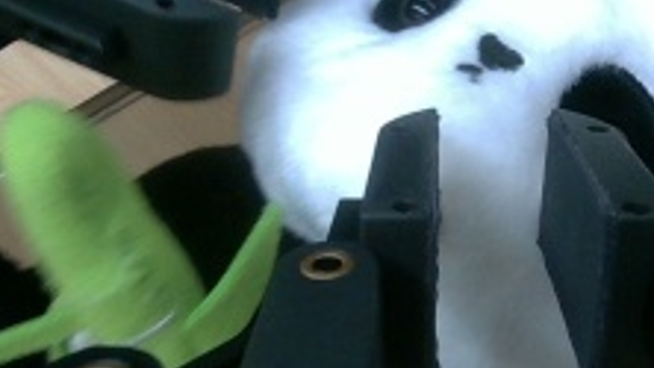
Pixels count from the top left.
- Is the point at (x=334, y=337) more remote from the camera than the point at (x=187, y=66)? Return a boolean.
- False
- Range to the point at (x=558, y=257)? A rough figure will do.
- It's 4 inches away.
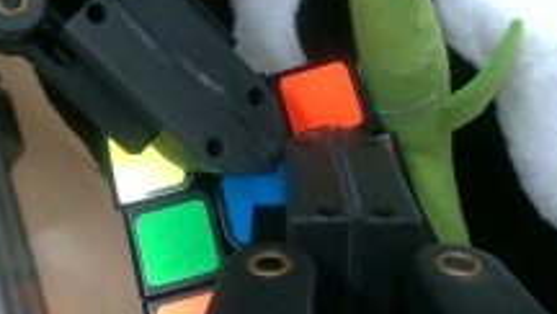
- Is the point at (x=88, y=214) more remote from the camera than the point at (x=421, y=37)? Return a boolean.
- True
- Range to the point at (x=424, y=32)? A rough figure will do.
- It's 4 inches away.
